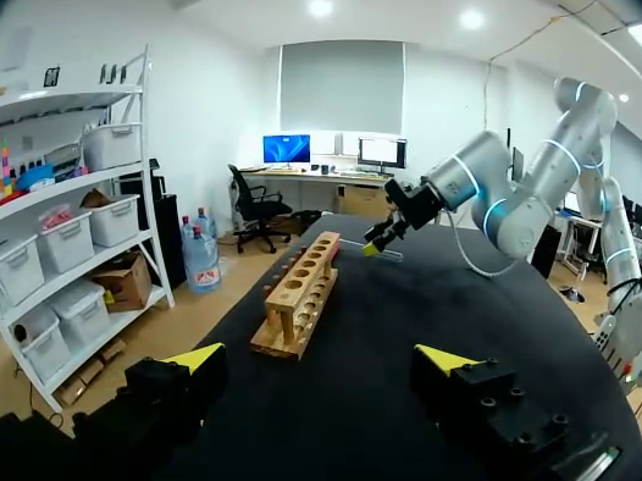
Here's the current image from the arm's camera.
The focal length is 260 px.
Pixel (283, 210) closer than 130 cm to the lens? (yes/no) No.
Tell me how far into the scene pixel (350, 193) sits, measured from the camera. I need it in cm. 206.3 cm.
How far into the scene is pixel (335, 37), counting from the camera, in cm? 218.1 cm.
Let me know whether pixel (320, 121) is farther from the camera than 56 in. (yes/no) Yes.
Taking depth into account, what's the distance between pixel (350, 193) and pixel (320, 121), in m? 1.229 m.
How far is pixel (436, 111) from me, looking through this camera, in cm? 229.2 cm.
